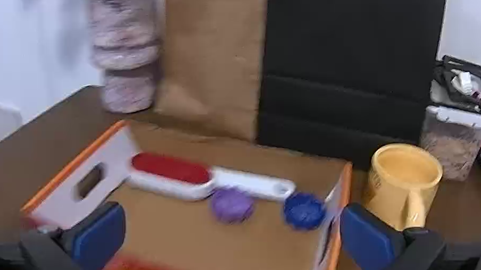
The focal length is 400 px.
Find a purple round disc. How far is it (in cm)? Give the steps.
Position in the image: (231, 203)
Endpoints: (210, 206), (254, 206)
Size in pixels = 254 - 210 = 44 px
Real size ~ 5.4 cm
Depth = focal length * real size / size in pixels = 400 * 5.4 / 44 = 49.1 cm
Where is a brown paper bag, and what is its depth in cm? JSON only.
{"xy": [214, 51], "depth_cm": 65.0}
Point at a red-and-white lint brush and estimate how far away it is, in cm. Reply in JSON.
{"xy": [174, 173], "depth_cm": 52.8}
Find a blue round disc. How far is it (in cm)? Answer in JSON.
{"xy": [304, 211], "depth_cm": 47.6}
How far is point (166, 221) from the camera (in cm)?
48.2
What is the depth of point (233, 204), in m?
0.484
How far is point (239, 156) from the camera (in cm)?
52.9
